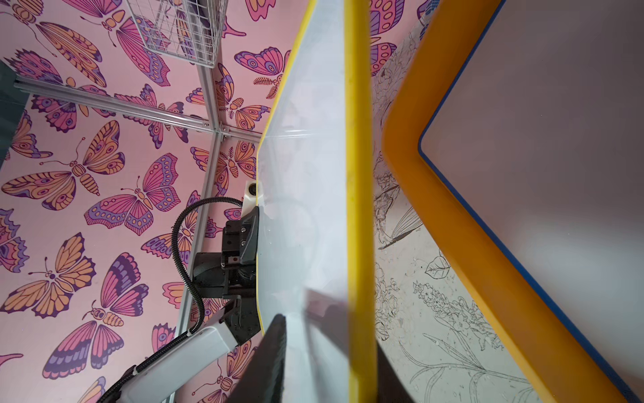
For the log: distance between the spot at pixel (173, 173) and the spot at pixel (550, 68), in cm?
about 90.8 centimetres

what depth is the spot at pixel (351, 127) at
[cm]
about 6.1 centimetres

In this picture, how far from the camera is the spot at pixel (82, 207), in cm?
about 68.7 centimetres

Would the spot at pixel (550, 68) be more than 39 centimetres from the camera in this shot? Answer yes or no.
no

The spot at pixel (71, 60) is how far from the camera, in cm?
about 60.2 centimetres

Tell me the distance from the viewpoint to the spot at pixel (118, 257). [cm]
about 69.0 centimetres

